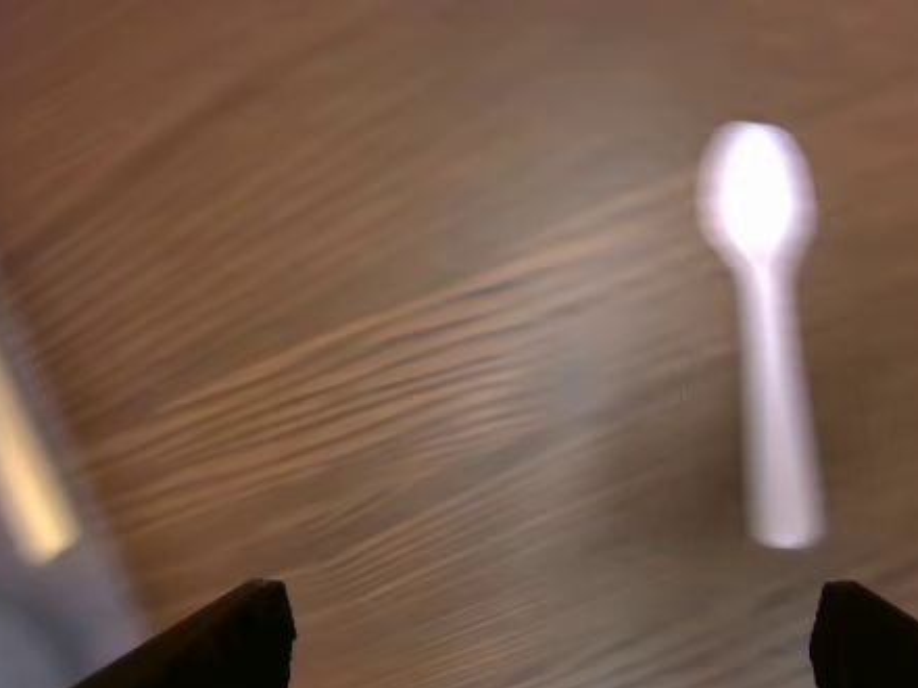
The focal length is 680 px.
Operator: Tell me the width of the white handle located at <785, 513> in the real world.
Robot: That'd be about 0.024 m.
Operator: How long do you think the white handle located at <785, 513> is?
Robot: 0.108 m.
Operator: The white handle located at <785, 513> — depth?
Robot: The white handle located at <785, 513> sits about 0.260 m away.
